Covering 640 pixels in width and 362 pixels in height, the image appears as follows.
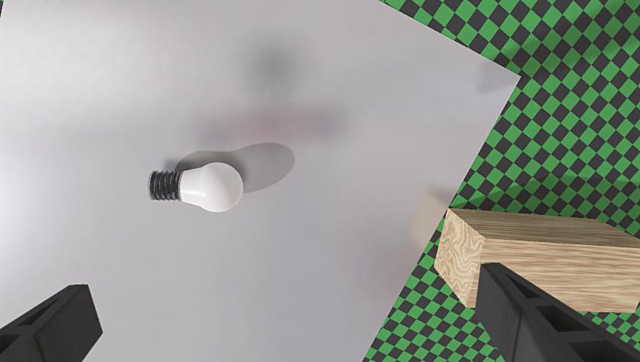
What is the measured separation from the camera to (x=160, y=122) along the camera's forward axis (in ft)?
0.66

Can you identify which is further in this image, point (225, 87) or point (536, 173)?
point (536, 173)

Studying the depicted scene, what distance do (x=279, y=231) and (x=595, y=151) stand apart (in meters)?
0.21

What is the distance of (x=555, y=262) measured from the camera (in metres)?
0.21

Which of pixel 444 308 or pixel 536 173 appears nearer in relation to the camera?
pixel 536 173

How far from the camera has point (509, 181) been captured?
0.784 feet

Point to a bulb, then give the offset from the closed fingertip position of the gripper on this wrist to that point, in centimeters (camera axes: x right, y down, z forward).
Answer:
(198,186), offset (-5.5, -3.0, 8.8)

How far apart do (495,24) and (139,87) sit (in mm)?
203

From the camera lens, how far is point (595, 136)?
0.24 m

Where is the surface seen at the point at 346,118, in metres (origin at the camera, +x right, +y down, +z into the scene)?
(0.015, -0.037, 0.213)

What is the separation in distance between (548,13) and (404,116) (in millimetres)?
100

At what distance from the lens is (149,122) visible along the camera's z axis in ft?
0.66

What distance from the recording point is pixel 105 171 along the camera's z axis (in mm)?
206

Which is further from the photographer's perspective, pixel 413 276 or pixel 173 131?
pixel 413 276

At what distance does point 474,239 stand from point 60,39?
0.805 feet

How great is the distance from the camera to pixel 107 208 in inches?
8.38

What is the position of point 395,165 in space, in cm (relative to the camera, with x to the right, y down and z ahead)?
(4.7, -1.0, 22.6)

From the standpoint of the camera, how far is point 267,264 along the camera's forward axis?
23.6 centimetres

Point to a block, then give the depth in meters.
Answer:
(543, 257), 0.205 meters
